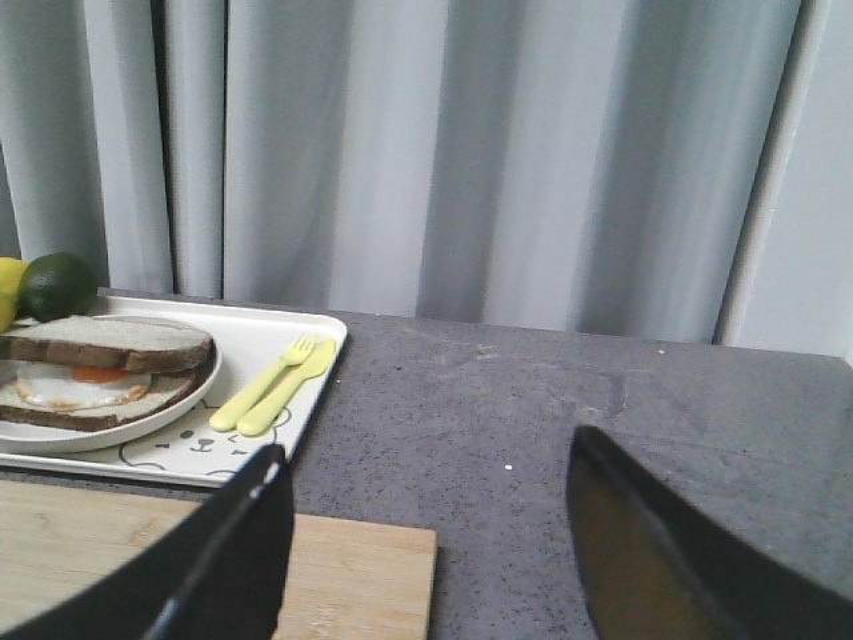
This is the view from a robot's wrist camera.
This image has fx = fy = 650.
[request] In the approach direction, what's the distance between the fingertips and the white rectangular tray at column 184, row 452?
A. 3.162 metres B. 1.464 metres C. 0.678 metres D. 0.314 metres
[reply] D. 0.314 metres
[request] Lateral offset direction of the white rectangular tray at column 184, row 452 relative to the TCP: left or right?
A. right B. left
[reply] B. left
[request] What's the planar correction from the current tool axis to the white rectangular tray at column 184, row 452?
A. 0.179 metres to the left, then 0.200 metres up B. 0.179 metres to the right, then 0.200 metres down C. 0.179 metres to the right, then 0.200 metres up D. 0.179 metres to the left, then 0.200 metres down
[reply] D. 0.179 metres to the left, then 0.200 metres down
